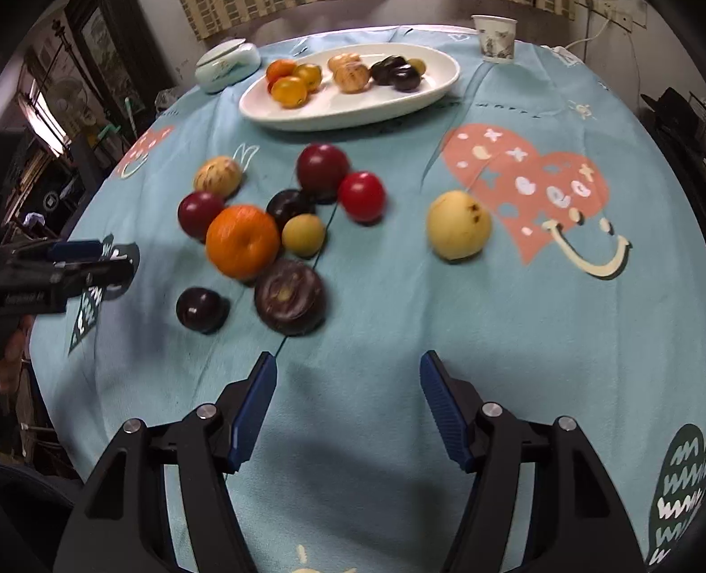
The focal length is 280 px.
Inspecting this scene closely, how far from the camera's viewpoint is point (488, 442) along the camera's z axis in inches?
2.50

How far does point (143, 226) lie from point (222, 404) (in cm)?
25.5

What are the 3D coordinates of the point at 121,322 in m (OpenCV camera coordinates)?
(-0.203, 0.032, 0.177)

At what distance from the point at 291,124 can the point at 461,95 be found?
0.187m

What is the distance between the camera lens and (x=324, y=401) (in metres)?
0.130

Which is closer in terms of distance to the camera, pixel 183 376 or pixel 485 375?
pixel 485 375

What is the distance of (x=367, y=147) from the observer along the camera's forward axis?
0.206m

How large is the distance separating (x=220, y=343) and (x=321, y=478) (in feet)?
0.324

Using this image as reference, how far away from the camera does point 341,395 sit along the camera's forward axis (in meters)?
0.130

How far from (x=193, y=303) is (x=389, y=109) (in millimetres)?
201

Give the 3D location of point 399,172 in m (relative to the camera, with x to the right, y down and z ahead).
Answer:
(0.034, -0.083, 0.187)

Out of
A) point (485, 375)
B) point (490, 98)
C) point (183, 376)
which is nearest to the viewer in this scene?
point (485, 375)

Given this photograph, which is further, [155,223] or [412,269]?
[155,223]

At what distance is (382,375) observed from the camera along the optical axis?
0.131 metres

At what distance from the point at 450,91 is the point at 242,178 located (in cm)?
24.1

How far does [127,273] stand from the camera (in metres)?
0.136

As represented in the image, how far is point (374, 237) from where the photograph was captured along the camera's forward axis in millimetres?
169

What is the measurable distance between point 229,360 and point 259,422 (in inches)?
2.77

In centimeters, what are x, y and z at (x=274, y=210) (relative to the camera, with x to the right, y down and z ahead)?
(-5.1, -4.9, 17.1)

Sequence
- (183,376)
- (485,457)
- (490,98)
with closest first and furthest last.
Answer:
(485,457)
(183,376)
(490,98)

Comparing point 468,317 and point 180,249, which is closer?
point 468,317

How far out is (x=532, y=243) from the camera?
0.146 m

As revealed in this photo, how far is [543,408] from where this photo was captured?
10.5cm
